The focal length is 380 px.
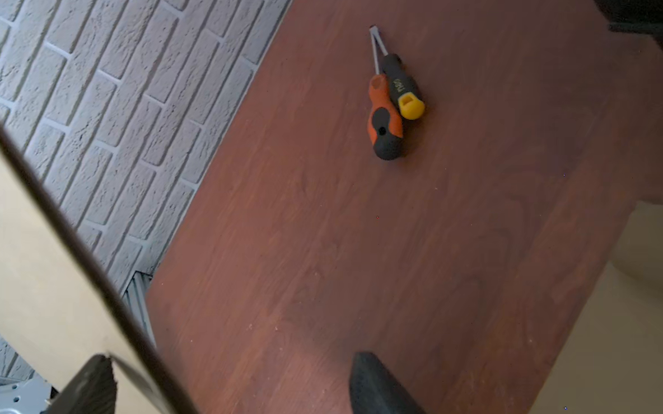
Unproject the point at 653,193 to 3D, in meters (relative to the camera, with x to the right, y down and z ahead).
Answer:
(0.171, -0.010, 0.263)

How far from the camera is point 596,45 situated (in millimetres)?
305

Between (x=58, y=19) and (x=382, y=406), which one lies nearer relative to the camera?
(x=382, y=406)

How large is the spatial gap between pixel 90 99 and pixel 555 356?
2.152ft

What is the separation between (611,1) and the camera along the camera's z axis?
0.199 m

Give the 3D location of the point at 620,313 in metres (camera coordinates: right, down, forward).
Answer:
(0.147, 0.050, 0.256)

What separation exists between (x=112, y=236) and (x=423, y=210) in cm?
58.5

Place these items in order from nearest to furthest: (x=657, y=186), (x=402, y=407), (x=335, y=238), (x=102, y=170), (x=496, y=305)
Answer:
(x=402, y=407)
(x=657, y=186)
(x=496, y=305)
(x=335, y=238)
(x=102, y=170)

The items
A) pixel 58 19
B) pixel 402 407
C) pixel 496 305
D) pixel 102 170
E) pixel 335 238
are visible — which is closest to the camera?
pixel 402 407

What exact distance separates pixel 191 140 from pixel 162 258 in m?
0.240

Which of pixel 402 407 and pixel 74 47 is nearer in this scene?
pixel 402 407

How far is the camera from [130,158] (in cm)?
63.1

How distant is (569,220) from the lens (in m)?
0.283

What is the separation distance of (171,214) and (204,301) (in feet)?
0.851

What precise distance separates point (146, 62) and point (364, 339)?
54.7cm

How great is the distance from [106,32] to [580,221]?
643mm

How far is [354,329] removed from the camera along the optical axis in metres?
0.358

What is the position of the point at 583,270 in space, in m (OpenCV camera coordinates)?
(0.140, 0.032, 0.271)

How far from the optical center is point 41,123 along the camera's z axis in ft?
1.715

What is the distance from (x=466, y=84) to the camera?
364 millimetres

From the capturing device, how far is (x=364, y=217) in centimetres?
38.8

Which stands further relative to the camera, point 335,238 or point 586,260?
point 335,238

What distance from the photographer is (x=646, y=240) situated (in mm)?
258
